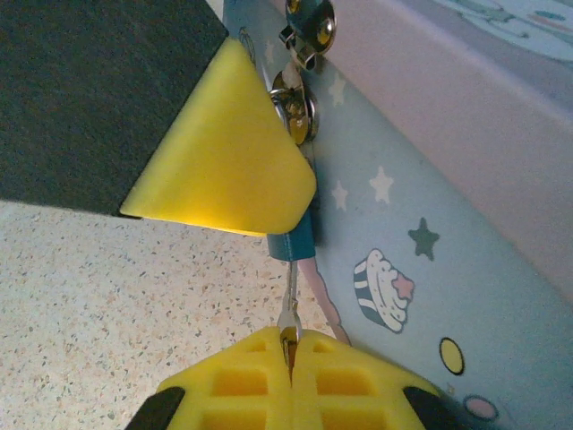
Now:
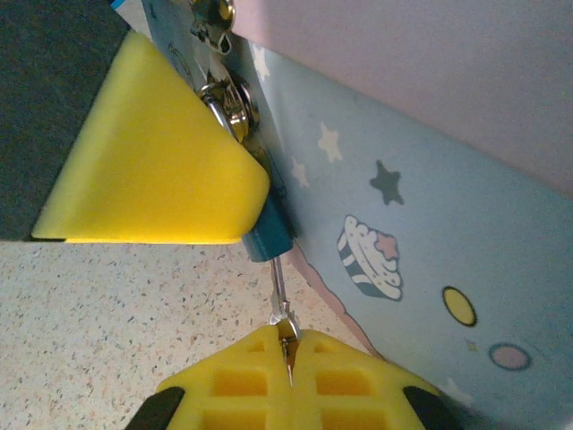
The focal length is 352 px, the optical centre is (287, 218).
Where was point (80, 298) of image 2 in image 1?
[88, 257]
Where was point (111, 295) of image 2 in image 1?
[120, 254]
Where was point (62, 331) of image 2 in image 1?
[71, 285]
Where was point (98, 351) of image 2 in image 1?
[111, 301]
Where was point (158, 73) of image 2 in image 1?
moved
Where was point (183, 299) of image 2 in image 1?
[193, 256]
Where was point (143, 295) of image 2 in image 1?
[154, 253]
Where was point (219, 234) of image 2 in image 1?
moved
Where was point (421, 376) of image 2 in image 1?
on the gripper
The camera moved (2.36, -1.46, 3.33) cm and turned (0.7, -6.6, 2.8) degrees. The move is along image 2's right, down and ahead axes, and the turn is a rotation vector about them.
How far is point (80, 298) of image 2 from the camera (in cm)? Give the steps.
In image 1: (88, 257)
Lens distortion: small
Corrected for the turn = (88, 257) rotated by (-0.7, 6.6, -2.8) degrees = (140, 267)
Parallax in x = 140 - 80 = 60 px
Pixels from centre = 140 - 287 = -147 px
Depth = (focal length * move right - pixels from centre * move ahead) / parallax = (352 * 2.36 - (-147) * 3.33) / 60 = (830.72 - (-489.51)) / 60 = 1320.23 / 60 = 22.0 cm
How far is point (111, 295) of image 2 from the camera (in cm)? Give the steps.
In image 1: (120, 254)
Lens distortion: small
Corrected for the turn = (120, 254) rotated by (-0.7, 6.6, -2.8) degrees = (169, 263)
Parallax in x = 169 - 111 = 58 px
Pixels from centre = 169 - 287 = -118 px
Depth = (focal length * move right - pixels from centre * move ahead) / parallax = (352 * 2.36 - (-118) * 3.33) / 58 = (830.72 - (-392.94)) / 58 = 1223.66 / 58 = 21.1 cm
